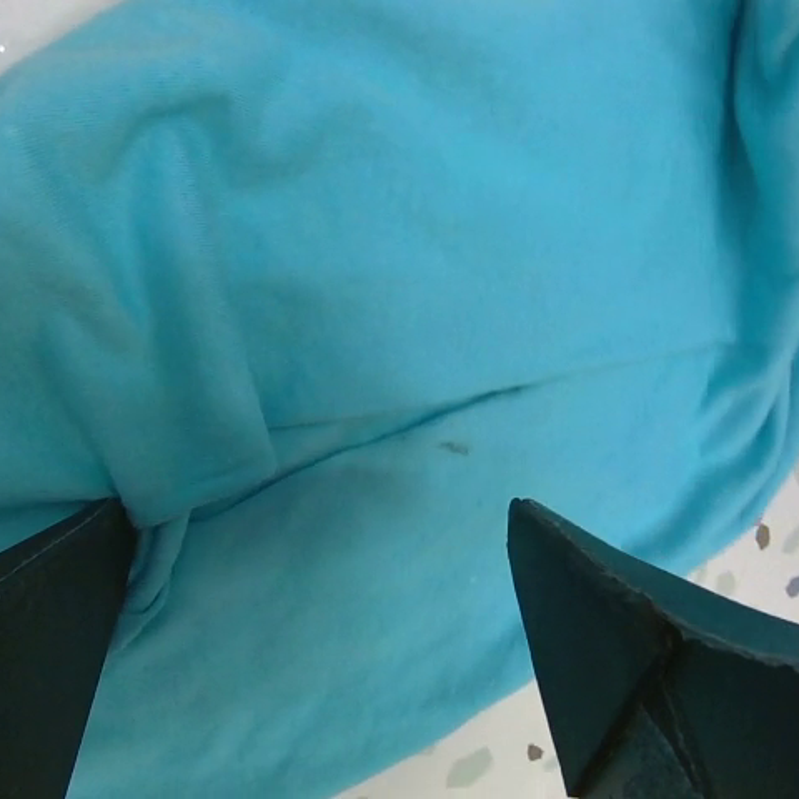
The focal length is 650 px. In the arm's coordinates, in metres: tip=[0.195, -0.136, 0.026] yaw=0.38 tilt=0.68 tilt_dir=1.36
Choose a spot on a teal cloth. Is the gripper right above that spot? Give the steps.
Teal cloth: at (320, 282)
Going straight down, the gripper lands at: (289, 483)
Offset right in the picture ≈ 0.007 m
Offset up in the picture ≈ 0.050 m
Picture right, in the arm's axes = (cos(yaw), sin(yaw)) = (cos(0.38), sin(0.38)) = (0.929, 0.371)
Picture up, in the arm's axes = (-sin(yaw), cos(yaw)) = (-0.371, 0.929)
Move = offset right × picture right + offset up × picture up = 0.007 × (0.929, 0.371) + 0.050 × (-0.371, 0.929) = (-0.012, 0.049) m
New position = tip + move = (0.195, -0.136) + (-0.012, 0.049) = (0.183, -0.087) m
Length of the move = √((-0.012)² + 0.049²) = 0.050 m
Lined up (within 0.02 m)? 0.050 ≥ 0.02, so no
